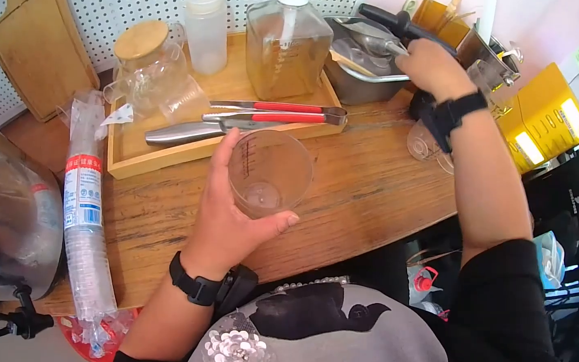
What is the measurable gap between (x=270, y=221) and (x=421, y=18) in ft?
2.016

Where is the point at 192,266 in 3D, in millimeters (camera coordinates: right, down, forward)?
(-101, 89, 237)

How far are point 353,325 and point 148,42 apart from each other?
42.2 cm

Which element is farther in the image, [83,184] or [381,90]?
[381,90]

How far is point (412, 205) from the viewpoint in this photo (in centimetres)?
40.3

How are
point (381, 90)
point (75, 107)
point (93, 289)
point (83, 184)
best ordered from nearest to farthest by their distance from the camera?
point (93, 289) → point (83, 184) → point (75, 107) → point (381, 90)

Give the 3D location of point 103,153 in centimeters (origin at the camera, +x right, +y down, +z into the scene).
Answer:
(-30.6, -5.0, 32.8)

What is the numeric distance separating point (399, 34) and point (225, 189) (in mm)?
474

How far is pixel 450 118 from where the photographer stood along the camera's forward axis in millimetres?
238

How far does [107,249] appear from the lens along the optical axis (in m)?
0.289

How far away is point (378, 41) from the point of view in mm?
347

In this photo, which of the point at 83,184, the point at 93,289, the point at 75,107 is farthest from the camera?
the point at 75,107

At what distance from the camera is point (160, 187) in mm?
337

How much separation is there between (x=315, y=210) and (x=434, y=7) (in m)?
0.586

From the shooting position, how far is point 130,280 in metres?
0.282

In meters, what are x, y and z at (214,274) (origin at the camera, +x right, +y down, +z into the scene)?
(-0.079, 0.098, 0.242)

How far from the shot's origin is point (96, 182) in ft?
0.925

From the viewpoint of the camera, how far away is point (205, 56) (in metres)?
0.401

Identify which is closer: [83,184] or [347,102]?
[83,184]

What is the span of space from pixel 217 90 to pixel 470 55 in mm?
620

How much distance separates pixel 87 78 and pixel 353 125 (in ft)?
1.670

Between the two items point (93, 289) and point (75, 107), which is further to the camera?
point (75, 107)

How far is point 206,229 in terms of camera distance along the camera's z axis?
23.5 cm
